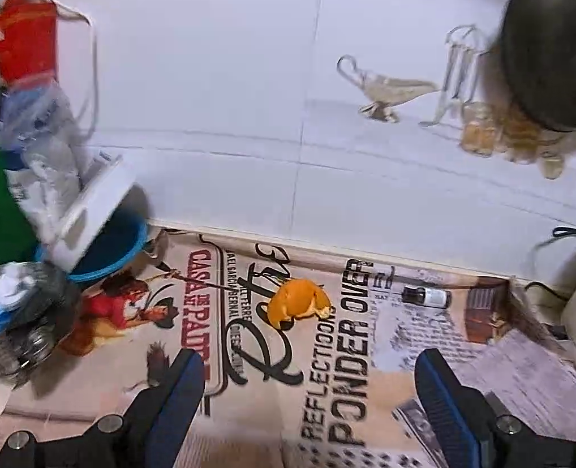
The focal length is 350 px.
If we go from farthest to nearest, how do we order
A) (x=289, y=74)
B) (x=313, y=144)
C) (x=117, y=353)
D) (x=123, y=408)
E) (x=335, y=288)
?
(x=335, y=288) → (x=313, y=144) → (x=289, y=74) → (x=117, y=353) → (x=123, y=408)

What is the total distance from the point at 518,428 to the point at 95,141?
59.0cm

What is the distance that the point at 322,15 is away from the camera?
1.174 ft

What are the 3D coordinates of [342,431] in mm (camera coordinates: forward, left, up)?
(312, -54, -201)

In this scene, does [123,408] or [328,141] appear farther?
[328,141]

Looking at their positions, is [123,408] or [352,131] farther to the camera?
[352,131]

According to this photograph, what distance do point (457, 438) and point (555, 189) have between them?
1.679 ft

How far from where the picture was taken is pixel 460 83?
1.216 feet

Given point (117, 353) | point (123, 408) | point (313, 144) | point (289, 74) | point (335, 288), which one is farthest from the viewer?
point (335, 288)

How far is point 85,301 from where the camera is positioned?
42.1cm

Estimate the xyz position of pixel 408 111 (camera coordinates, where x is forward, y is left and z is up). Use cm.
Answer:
(40.5, -15.0, 15.8)

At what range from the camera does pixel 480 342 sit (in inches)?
16.84

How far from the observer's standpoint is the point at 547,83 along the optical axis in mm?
291

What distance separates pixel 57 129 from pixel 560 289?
0.847 meters

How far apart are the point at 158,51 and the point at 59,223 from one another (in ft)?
0.840

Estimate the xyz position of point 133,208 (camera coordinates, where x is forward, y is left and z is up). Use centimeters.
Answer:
(54.1, 25.8, 4.6)

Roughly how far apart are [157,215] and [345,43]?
1.251 feet

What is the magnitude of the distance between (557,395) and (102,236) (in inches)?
28.35

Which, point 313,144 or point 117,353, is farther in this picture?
point 313,144

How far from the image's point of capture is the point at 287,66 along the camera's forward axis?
398mm

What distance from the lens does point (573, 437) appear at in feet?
0.906

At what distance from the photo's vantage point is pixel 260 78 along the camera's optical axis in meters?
0.411

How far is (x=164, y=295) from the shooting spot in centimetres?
46.0
